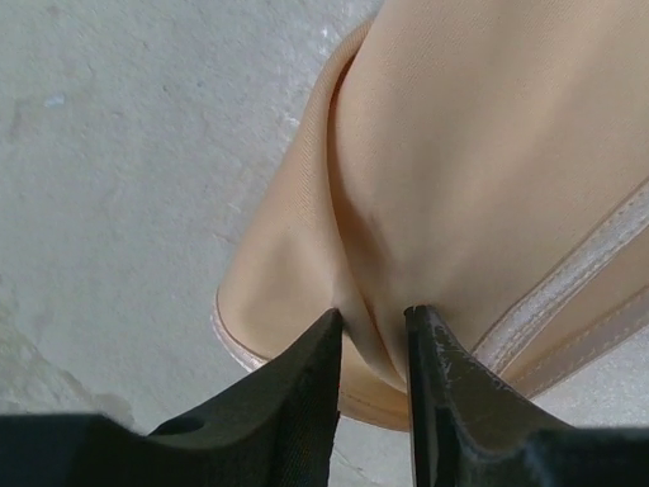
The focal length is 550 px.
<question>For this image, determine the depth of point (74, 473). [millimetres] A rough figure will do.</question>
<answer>39</answer>
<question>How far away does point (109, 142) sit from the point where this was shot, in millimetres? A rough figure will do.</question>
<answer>177</answer>
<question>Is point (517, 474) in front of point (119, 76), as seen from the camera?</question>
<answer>yes</answer>
